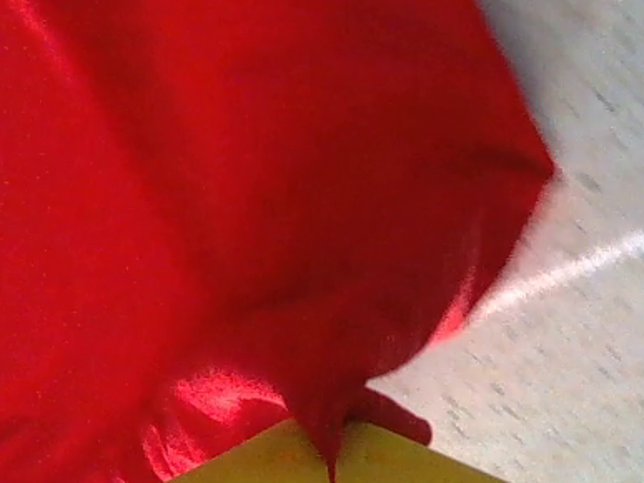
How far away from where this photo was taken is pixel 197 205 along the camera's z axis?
0.722 ft

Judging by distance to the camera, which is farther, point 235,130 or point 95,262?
point 95,262

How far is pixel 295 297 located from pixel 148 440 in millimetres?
108

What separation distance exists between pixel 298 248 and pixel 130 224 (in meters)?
0.065

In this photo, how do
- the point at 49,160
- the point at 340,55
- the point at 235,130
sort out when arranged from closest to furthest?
the point at 340,55, the point at 235,130, the point at 49,160

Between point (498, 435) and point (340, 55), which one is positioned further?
point (498, 435)

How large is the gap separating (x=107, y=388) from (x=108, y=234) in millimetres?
74

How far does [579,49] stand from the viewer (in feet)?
0.544

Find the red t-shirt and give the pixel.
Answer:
(92, 140)

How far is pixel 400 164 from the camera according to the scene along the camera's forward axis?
19.2 cm

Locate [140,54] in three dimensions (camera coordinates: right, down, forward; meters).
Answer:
(-0.057, -0.059, 0.202)

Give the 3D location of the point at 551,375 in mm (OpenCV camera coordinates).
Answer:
(75, 44, 215)

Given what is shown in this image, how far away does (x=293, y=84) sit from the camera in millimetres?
191

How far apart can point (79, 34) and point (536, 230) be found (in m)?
0.154

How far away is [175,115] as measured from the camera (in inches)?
8.18

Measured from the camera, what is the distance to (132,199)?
0.227m

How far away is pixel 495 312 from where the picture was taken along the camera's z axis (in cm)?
21.1

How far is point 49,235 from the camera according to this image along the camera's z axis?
0.246 metres
